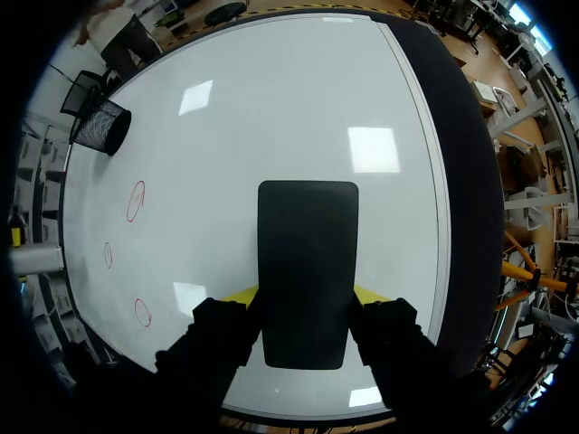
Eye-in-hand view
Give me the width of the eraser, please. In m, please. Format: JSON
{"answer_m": 0.047}
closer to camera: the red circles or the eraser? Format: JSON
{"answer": "eraser"}
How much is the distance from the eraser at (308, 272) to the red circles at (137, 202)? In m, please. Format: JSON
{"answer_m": 0.229}
